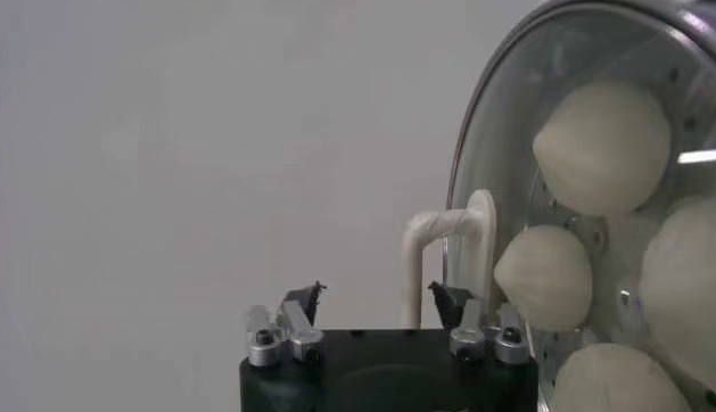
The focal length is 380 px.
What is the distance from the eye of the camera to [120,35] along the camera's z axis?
0.47m

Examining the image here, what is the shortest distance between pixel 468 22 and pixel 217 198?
0.40m

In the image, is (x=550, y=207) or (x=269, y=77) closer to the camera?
(x=550, y=207)

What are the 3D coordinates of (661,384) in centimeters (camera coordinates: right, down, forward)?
(15.0, 8.8, 18.3)

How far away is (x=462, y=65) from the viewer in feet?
1.63

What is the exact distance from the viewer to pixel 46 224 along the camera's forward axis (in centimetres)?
47.1

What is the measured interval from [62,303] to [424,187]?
0.49 metres

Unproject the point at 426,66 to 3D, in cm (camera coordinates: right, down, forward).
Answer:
(9.0, -18.4, 49.4)

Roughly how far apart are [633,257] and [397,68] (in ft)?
1.20

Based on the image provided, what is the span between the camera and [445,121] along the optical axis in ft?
1.64

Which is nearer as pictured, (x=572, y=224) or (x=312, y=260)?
(x=572, y=224)

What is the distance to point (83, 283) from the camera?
47.2 cm

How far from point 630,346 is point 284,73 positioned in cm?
44.5

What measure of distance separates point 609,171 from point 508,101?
7.9 centimetres

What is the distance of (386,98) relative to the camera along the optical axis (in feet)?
1.61

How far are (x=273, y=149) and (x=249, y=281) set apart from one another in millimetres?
174

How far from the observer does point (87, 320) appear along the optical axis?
47.3 cm

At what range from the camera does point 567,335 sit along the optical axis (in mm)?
265

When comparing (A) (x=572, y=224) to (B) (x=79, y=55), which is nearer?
(A) (x=572, y=224)

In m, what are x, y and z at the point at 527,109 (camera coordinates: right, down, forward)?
(0.116, -0.066, 0.255)

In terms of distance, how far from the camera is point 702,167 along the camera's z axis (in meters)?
0.18
